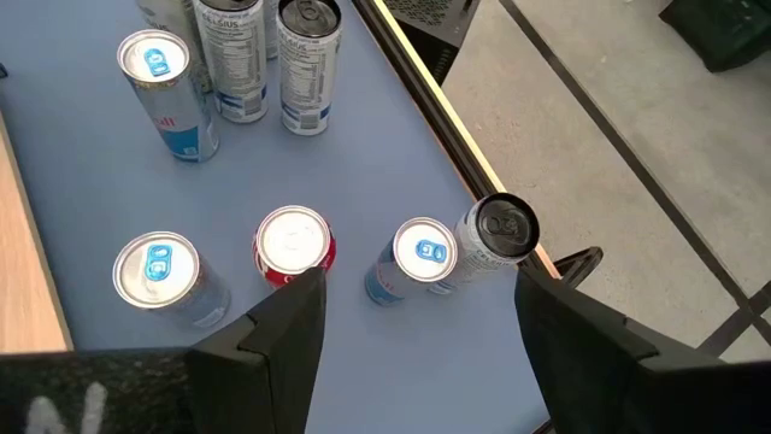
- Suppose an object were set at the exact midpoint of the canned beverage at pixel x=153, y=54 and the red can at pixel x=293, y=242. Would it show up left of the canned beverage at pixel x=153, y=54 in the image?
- No
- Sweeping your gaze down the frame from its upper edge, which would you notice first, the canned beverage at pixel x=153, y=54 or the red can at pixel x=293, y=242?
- The canned beverage
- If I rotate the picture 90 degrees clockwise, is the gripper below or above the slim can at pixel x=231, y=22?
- Below
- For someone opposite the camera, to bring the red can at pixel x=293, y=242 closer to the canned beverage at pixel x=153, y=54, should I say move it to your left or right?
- Right
